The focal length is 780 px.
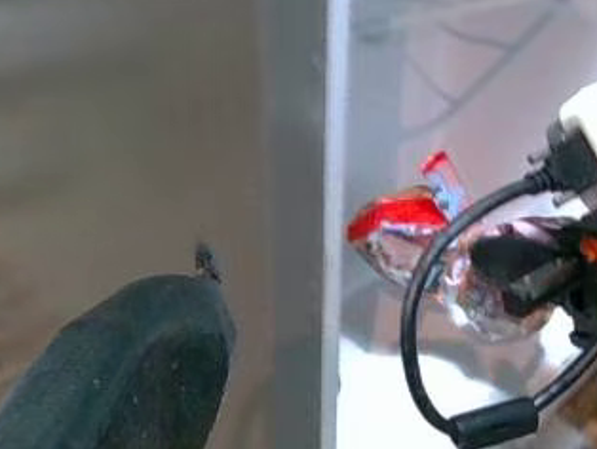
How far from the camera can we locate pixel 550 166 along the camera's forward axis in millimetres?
248

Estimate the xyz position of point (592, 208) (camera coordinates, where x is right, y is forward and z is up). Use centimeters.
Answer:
(10.3, 25.9, 0.6)

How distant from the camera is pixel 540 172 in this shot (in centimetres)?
25.0

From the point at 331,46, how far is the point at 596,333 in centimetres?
15.6

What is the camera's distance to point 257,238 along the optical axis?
20.0 centimetres

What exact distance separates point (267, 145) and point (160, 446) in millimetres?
112

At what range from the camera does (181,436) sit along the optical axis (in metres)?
0.086

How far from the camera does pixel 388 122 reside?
22.32 inches

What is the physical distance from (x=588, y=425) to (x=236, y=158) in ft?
1.086

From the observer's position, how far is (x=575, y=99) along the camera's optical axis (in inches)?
9.78

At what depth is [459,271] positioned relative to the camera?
291mm

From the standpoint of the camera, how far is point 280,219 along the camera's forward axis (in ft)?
0.635

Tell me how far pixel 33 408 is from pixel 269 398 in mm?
165

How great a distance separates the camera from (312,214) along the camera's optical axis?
19.4 cm

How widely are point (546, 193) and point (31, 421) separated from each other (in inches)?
8.77

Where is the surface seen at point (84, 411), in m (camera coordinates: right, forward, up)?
(-0.018, 0.067, -0.016)

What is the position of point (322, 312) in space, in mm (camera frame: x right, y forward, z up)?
(6, 208, -24)
